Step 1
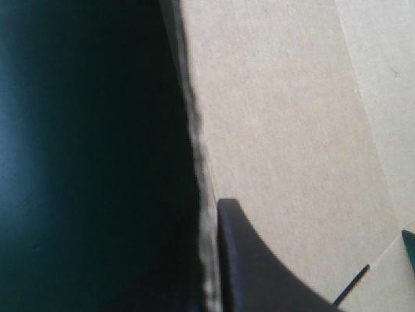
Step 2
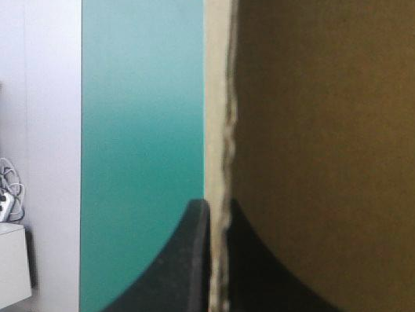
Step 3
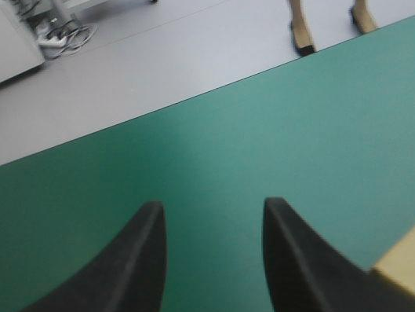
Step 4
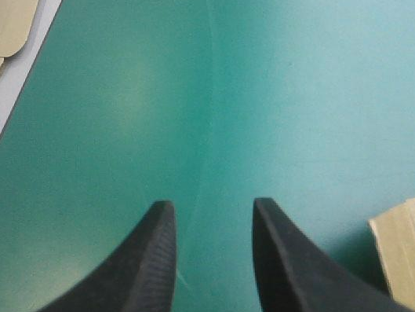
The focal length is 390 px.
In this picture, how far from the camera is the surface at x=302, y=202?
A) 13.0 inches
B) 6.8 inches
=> A) 13.0 inches
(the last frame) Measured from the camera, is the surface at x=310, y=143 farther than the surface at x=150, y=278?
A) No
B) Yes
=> B) Yes
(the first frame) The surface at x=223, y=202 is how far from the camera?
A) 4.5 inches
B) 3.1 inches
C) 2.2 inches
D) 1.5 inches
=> A) 4.5 inches
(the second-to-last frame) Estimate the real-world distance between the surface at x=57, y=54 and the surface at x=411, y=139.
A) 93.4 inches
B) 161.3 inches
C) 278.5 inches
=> A) 93.4 inches
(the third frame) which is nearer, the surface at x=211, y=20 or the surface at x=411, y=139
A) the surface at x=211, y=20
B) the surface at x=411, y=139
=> B) the surface at x=411, y=139
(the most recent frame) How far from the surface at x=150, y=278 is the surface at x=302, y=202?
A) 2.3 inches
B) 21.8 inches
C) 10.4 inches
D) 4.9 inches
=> C) 10.4 inches
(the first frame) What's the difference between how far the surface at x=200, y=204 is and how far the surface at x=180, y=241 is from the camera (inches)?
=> 0.9 inches
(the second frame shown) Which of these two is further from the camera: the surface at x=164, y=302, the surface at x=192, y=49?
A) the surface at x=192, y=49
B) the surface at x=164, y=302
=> A) the surface at x=192, y=49
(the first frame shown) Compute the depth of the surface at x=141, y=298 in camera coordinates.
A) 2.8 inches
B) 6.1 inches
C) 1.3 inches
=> A) 2.8 inches
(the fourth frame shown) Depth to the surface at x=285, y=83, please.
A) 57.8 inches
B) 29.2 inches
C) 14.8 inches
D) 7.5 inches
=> C) 14.8 inches
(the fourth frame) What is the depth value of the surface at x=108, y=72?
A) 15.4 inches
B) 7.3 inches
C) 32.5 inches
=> A) 15.4 inches
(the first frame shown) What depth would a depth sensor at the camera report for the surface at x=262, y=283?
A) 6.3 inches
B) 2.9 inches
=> B) 2.9 inches
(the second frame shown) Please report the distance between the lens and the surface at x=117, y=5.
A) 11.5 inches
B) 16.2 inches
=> B) 16.2 inches
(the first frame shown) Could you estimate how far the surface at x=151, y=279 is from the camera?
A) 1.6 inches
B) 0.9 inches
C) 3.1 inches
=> C) 3.1 inches
